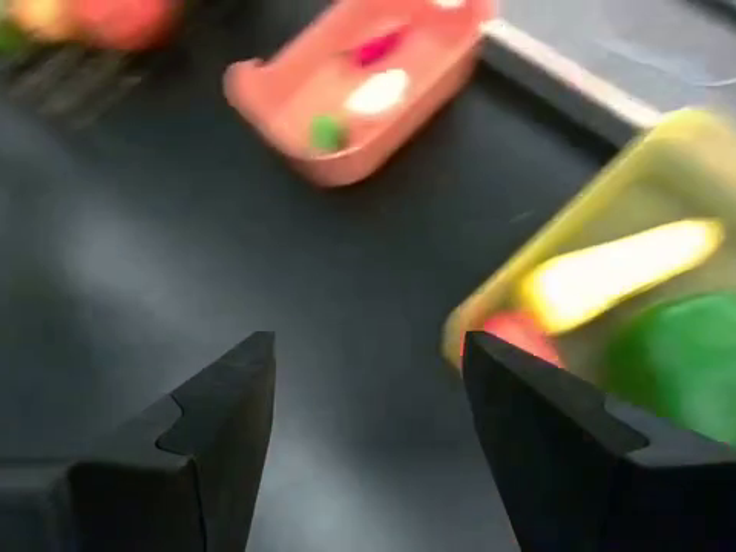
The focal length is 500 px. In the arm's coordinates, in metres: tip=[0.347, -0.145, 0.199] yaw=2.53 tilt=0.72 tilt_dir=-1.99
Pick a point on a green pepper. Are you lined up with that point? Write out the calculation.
Green pepper: pixel (706, 362)
Where the gripper would land if it went straight down: (409, 417)
Offset right in the picture ≈ 0.133 m
Offset up in the picture ≈ 0.016 m
Picture right, in the arm's axes = (cos(yaw), sin(yaw)) = (cos(2.53), sin(2.53)) = (-0.819, 0.574)
Picture up, in the arm's axes = (-sin(yaw), cos(yaw)) = (-0.574, -0.819)
Move = offset right × picture right + offset up × picture up = 0.133 × (-0.819, 0.574) + 0.016 × (-0.574, -0.819) = (-0.118, 0.063) m
Goal = tip + move = (0.347, -0.145) + (-0.118, 0.063) = (0.229, -0.082) m
Distance to move = √((-0.118)² + 0.063²) = 0.134 m
Lined up (within 0.02 m)? 0.134 ≥ 0.02, so no
